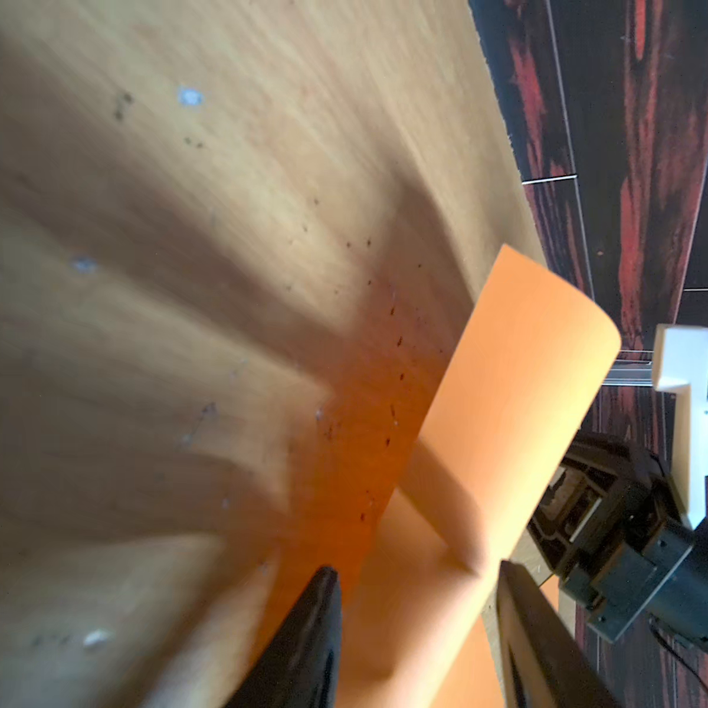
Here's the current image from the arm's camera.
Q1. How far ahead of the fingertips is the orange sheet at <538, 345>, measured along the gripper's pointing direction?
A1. 0.029 m.

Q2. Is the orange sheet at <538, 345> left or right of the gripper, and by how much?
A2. Right: 0.032 m.

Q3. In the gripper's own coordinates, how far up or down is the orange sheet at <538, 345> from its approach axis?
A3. Up: 0.045 m.

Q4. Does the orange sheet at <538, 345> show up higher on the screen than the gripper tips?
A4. Yes.

